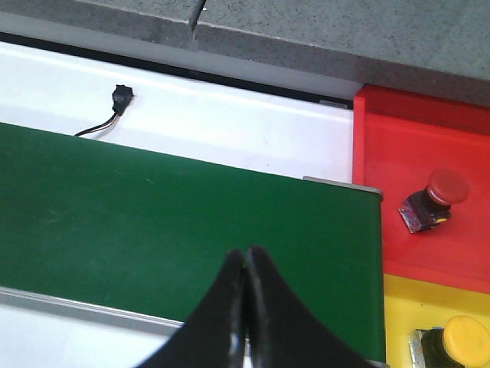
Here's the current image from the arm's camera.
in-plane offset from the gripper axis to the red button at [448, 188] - Right: 7.6 inches; down: 2.7 inches
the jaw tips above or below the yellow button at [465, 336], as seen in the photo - Above
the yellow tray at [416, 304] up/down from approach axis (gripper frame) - Down: 7.2 inches
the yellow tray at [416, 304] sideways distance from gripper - Right: 6.6 inches
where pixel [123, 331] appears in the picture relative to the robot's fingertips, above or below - Below
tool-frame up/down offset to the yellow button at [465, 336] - Down: 5.8 inches
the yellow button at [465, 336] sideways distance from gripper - Right: 6.6 inches
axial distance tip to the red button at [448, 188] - 9.5 inches
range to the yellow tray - 14.9 inches
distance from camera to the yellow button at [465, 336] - 11.5 inches
